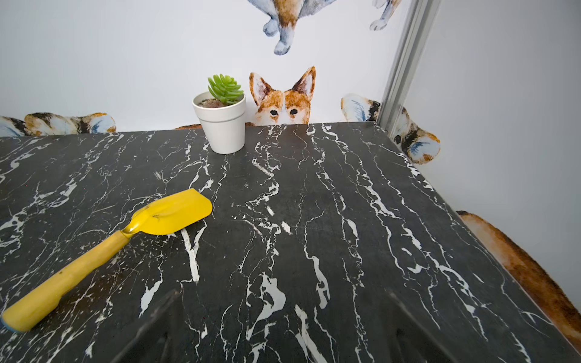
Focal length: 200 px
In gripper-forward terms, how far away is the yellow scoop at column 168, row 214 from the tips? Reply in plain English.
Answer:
To be level with the yellow scoop at column 168, row 214, the gripper must still advance 5.6 in.
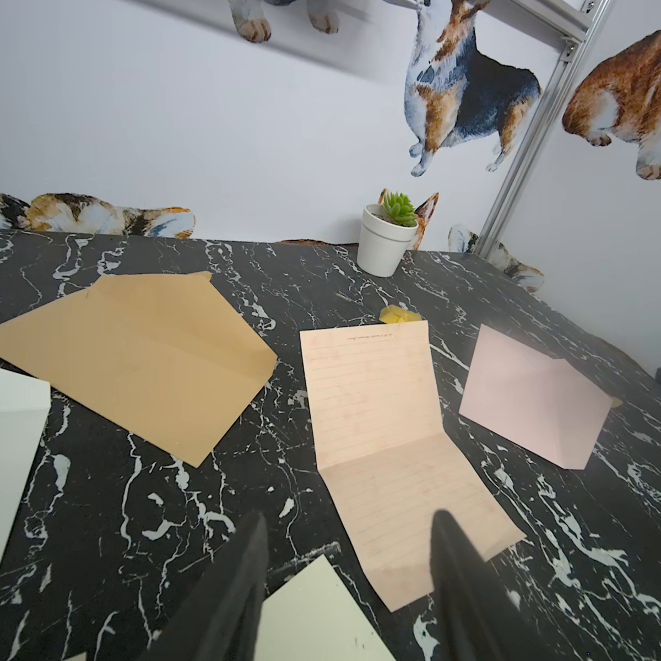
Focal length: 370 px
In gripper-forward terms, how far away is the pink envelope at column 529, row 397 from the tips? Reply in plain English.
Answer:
To be level with the pink envelope at column 529, row 397, the gripper must still advance 11.6 in.
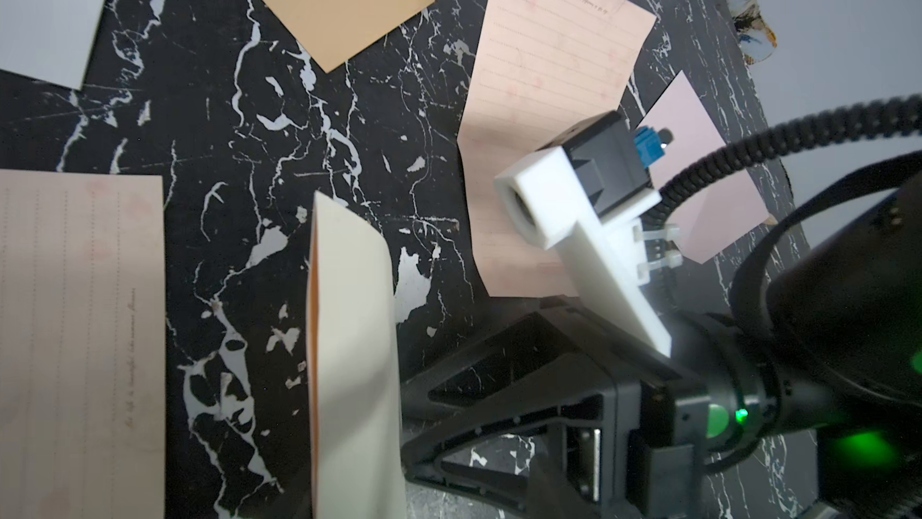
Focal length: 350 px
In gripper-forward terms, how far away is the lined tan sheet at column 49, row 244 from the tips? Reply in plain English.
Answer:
To be level with the lined tan sheet at column 49, row 244, the gripper must still advance 2.4 in.
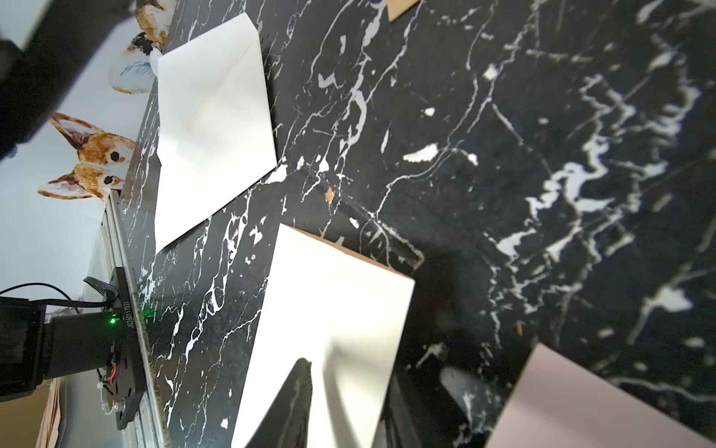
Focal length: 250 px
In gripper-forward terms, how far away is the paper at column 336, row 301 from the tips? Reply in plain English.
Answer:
To be level with the paper at column 336, row 301, the gripper must still advance 0.6 in.
